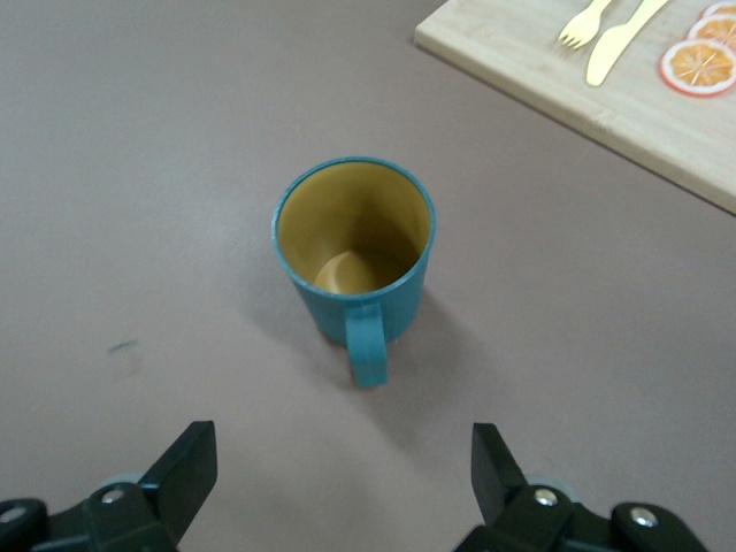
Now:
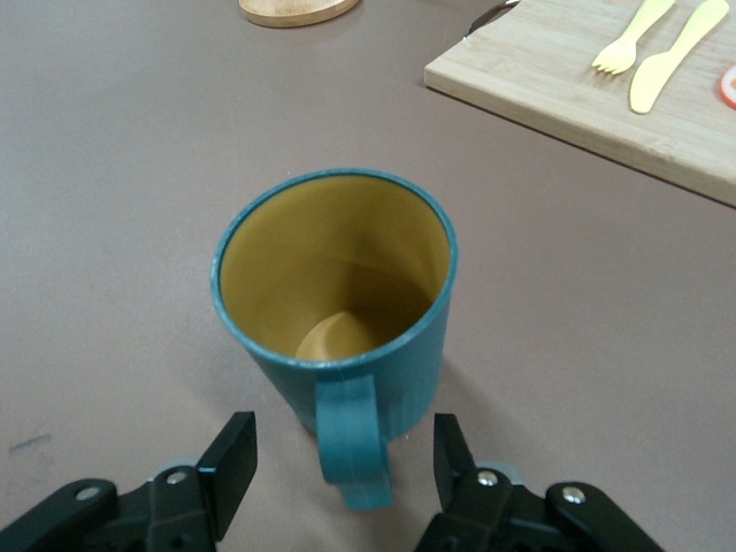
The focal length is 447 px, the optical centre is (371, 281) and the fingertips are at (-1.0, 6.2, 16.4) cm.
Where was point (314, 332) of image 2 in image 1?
[328, 265]
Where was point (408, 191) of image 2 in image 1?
[402, 176]
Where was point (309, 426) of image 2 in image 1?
[329, 333]
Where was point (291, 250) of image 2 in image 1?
[317, 211]
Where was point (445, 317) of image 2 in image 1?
[426, 265]
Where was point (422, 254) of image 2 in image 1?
[410, 217]
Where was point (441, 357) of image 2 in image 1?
[421, 288]
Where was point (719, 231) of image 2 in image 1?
[638, 192]
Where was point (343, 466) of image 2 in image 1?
[362, 361]
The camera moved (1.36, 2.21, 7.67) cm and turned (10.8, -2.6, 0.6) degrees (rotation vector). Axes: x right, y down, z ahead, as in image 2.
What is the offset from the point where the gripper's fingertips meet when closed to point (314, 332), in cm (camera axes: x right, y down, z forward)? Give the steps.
In image 1: (328, 265)
Lens distortion: small
Without the rotation = (328, 265) rotated by (-10.8, 2.6, -0.6) degrees = (348, 350)
Parallax in x = 348 - 314 = 34 px
Pixels from centre = 348 - 371 = -23 px
Depth = (focal length * move right - pixels from centre * move ahead) / parallax = (447 * 1.36 - (-23) * 7.67) / 34 = (607.92 - (-176.41)) / 34 = 784.33 / 34 = 23.1 cm
Right of the camera = (x - centre x) * depth / focal length = (314 - 371) * 23.1 / 447 = -2.9 cm
Down from the camera = (y - centre y) * depth / focal length = (332 - 281) * 23.1 / 447 = 2.6 cm
From the fingertips = (right, down, depth) - fingertips = (-2.9, 2.6, 23.1) - (-1.0, 6.2, 16.4) = (-1.9, -3.6, 6.7) cm
Between the fingers? no
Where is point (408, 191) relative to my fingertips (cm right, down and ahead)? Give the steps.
In image 1: (402, 176)
Lens distortion: small
Without the rotation = (402, 176) rotated by (-10.8, 2.6, -0.6) degrees = (421, 261)
Parallax in y = 261 - 191 = 70 px
Pixels from centre = 261 - 281 = -20 px
Depth = (focal length * move down - pixels from centre * move ahead) / parallax = (447 * 2.21 - (-20) * 7.67) / 70 = (987.87 - (-153.4)) / 70 = 1141.27 / 70 = 16.3 cm
Right of the camera = (x - centre x) * depth / focal length = (408 - 371) * 16.3 / 447 = 1.3 cm
Down from the camera = (y - centre y) * depth / focal length = (191 - 281) * 16.3 / 447 = -3.3 cm
From the fingertips = (right, down, depth) - fingertips = (1.3, -3.3, 16.3) - (-1.0, 6.2, 16.4) = (2.3, -9.5, -0.1) cm
Between the fingers? no
